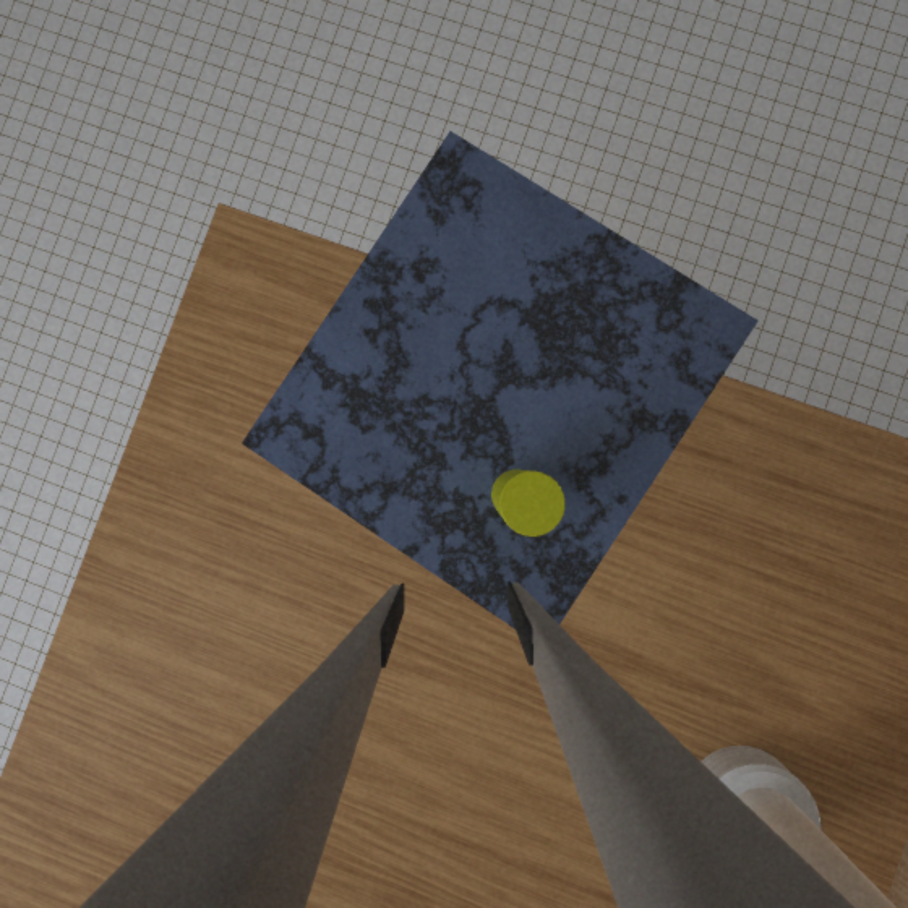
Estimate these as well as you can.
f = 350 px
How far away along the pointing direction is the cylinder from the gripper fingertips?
Measured along the approach axis, the fingertips are short of the cylinder by 3.6 in.
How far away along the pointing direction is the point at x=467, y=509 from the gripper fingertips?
Measured along the approach axis, the fingertips are short of the point at x=467, y=509 by 6.4 in.
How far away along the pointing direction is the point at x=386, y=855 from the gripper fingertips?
Measured along the approach axis, the fingertips are short of the point at x=386, y=855 by 6.4 in.
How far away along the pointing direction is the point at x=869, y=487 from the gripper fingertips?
Measured along the approach axis, the fingertips are short of the point at x=869, y=487 by 6.1 in.
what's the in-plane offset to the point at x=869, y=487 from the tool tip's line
Getting the TCP in line with the point at x=869, y=487 takes 13.5 in right and 1.2 in up.
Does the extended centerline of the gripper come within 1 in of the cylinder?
no
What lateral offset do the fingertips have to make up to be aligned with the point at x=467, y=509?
The side-to-side move that centers the gripper on the point at x=467, y=509 is 0.4 in right.
